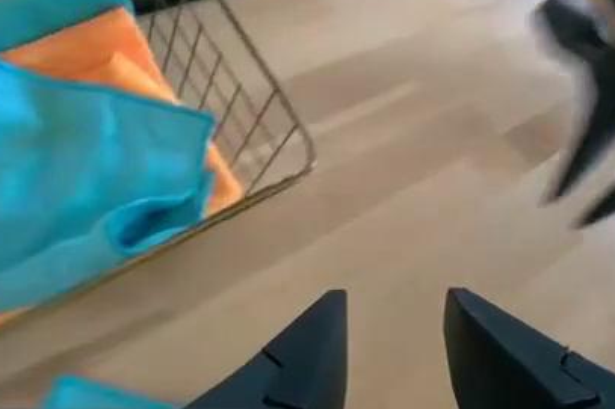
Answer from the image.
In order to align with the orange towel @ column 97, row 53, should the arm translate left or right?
left

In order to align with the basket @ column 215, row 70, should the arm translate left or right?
left

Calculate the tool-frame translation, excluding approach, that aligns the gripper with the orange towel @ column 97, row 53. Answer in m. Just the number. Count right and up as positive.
(-0.174, 0.056)

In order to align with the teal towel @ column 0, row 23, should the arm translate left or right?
left

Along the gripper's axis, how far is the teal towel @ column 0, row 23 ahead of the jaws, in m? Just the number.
0.223

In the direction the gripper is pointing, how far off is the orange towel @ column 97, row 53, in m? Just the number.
0.242

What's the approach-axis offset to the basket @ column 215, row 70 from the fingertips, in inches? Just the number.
13.6

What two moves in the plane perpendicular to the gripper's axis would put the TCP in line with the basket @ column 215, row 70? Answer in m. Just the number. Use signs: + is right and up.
(-0.124, 0.042)

